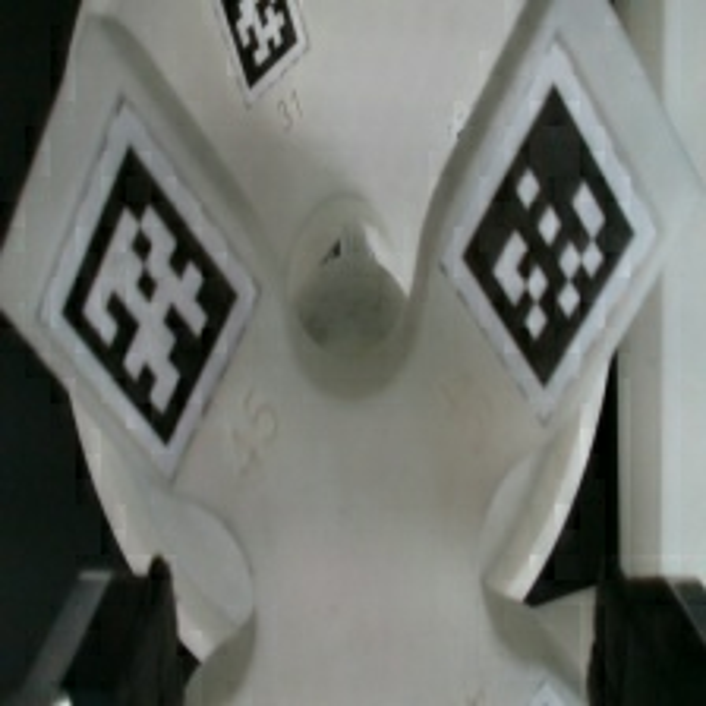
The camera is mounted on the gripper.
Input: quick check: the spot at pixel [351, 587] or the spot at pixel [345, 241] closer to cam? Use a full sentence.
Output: The spot at pixel [351, 587] and the spot at pixel [345, 241] differ in depth, and the closer of them is the spot at pixel [351, 587].
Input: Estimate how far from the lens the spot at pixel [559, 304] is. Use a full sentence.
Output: From the lens, the spot at pixel [559, 304] is about 0.082 metres away.
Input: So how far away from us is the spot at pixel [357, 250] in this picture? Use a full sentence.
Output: The estimated depth of the spot at pixel [357, 250] from the camera is 0.148 metres.
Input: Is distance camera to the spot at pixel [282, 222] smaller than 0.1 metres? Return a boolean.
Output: false
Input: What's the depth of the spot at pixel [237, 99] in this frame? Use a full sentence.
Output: From the viewpoint of this photo, the spot at pixel [237, 99] is 0.177 metres away.
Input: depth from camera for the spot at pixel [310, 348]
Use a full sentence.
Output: The spot at pixel [310, 348] appears at a camera distance of 0.088 metres.
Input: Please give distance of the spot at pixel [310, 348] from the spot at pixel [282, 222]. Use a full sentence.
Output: The direct distance between the spot at pixel [310, 348] and the spot at pixel [282, 222] works out to 0.104 metres.
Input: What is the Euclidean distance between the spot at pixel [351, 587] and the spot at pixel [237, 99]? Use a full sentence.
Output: The Euclidean distance from the spot at pixel [351, 587] to the spot at pixel [237, 99] measures 0.121 metres.
